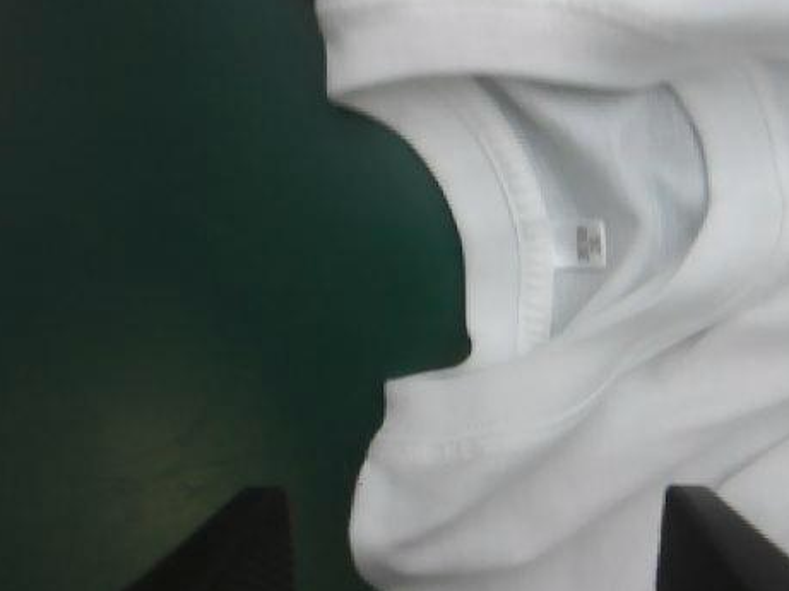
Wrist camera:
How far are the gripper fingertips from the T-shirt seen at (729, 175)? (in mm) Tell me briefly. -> About 163 mm straight-line.
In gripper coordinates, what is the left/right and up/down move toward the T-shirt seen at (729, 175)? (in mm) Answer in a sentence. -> Move 74 mm to the right and 25 mm up.
